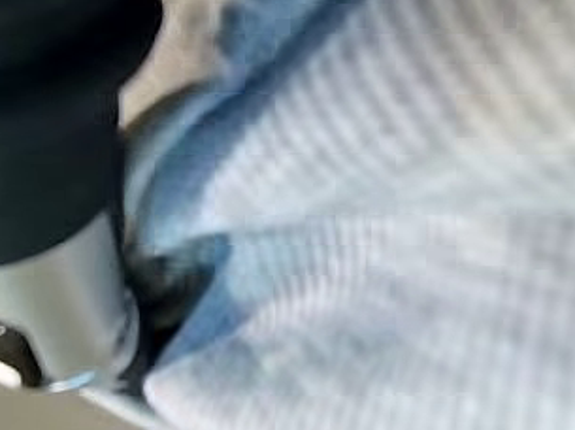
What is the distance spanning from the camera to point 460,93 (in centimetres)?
8.0

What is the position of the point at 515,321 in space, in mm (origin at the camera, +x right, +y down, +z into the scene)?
(36, 17, 100)

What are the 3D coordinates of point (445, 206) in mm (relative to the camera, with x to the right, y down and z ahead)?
(32, -2, 124)

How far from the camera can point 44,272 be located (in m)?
0.165

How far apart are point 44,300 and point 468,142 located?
13.7cm

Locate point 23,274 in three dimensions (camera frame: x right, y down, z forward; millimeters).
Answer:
(-71, 16, 157)

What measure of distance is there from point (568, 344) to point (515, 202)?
0.092ft

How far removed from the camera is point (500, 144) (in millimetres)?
72

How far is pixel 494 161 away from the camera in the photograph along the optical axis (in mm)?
74

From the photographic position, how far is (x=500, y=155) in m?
0.073

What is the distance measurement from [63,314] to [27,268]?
27 millimetres

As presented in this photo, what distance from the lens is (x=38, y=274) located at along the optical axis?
16.3 centimetres

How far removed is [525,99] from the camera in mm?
68

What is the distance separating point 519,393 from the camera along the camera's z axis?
0.370 ft

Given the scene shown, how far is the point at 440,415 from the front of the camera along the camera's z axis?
0.406 feet
